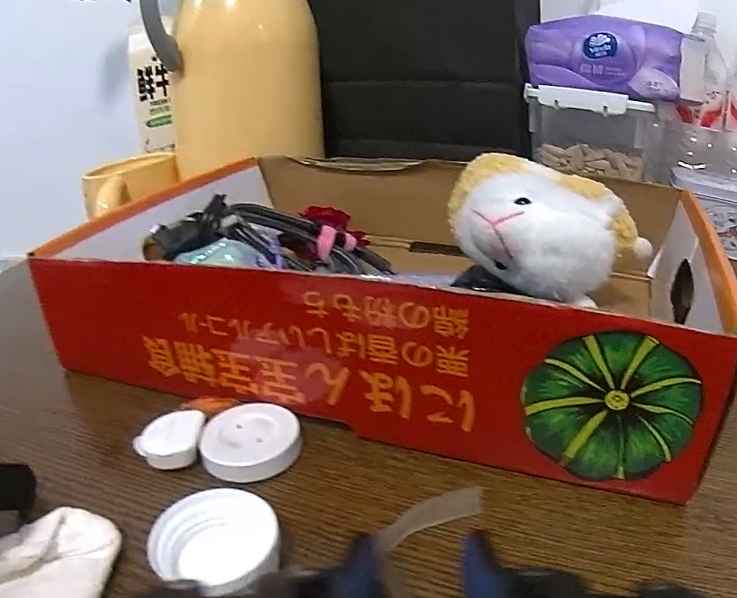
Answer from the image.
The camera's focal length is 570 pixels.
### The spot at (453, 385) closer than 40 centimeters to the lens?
yes

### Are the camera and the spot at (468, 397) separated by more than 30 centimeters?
no

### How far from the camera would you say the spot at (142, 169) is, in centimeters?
about 48 centimeters

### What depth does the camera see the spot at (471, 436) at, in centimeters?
about 19 centimeters

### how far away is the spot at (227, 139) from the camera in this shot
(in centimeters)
about 46 centimeters

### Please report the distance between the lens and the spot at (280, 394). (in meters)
about 0.22 meters

